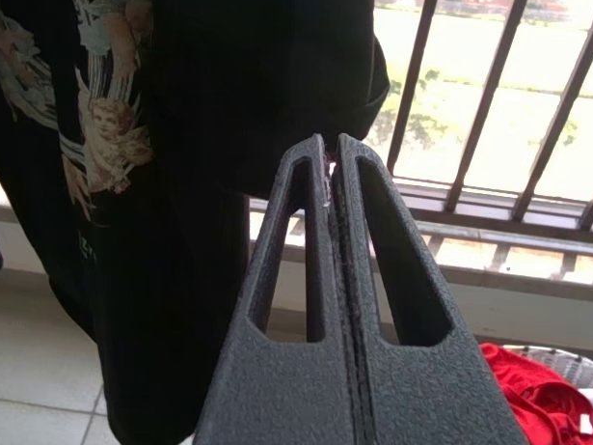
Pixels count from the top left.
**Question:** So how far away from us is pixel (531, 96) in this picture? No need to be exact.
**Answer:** The camera is 41 inches from pixel (531, 96).

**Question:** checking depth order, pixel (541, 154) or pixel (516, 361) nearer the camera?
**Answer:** Pretty sure it's pixel (516, 361).

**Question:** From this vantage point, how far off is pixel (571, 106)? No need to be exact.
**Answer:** Its depth is about 40 inches.

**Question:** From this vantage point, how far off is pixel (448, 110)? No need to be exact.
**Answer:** Its depth is about 43 inches.

